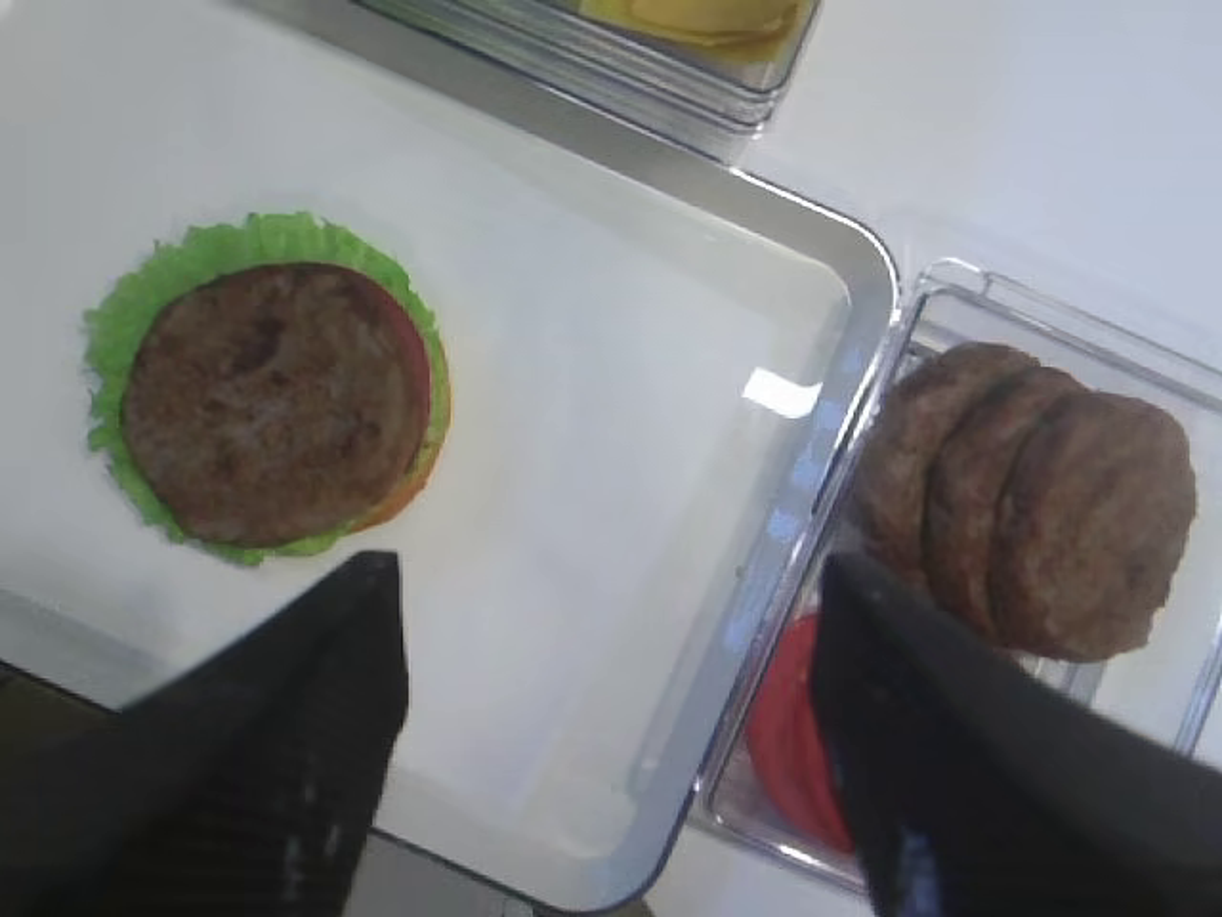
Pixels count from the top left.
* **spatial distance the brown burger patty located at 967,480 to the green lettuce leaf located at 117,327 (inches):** 11.0
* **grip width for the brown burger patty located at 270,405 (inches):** 3.6
